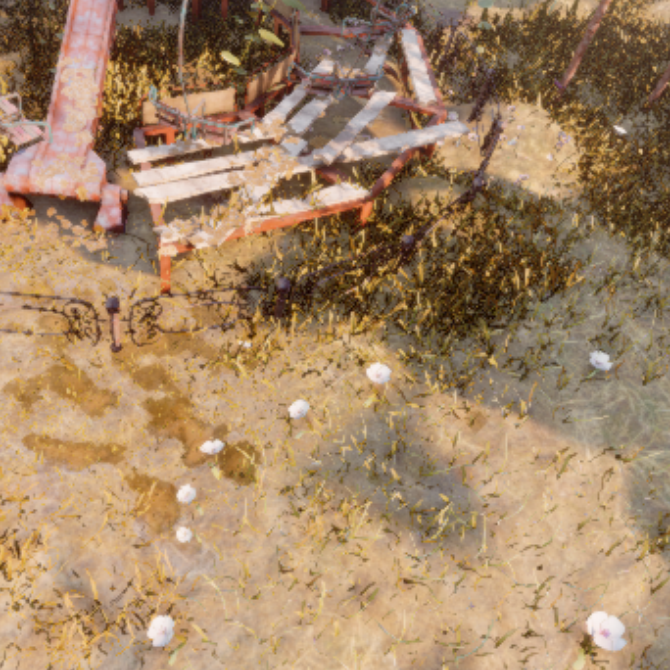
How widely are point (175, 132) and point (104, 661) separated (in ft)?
26.4

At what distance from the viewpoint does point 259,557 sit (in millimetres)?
5691

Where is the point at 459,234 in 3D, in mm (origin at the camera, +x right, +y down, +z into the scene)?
(1744, -1426, 9593)

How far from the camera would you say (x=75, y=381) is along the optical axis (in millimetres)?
6718

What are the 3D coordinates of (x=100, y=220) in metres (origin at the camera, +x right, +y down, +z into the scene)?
(-3.21, -1.54, 8.33)

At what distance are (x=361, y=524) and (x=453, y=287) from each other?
4084mm

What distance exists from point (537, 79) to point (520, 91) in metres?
0.88

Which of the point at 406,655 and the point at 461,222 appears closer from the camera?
the point at 406,655

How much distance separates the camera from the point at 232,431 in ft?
22.0

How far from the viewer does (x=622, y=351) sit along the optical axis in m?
7.69

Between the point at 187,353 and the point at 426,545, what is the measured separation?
3.47 metres

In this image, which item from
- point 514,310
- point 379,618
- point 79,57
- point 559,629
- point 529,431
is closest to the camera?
point 379,618

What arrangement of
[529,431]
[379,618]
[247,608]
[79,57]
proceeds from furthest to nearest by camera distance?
1. [79,57]
2. [529,431]
3. [379,618]
4. [247,608]

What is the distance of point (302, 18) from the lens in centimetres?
1490

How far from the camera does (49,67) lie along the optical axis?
10.6 meters

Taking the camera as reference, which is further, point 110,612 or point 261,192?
point 261,192

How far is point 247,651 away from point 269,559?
85 cm

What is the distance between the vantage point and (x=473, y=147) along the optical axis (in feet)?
42.3

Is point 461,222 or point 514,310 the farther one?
point 461,222

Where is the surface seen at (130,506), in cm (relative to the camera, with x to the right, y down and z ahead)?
(-207, 173, 598)

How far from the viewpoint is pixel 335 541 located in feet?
19.5

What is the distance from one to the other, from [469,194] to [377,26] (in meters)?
3.51

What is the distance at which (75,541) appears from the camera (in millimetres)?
5601
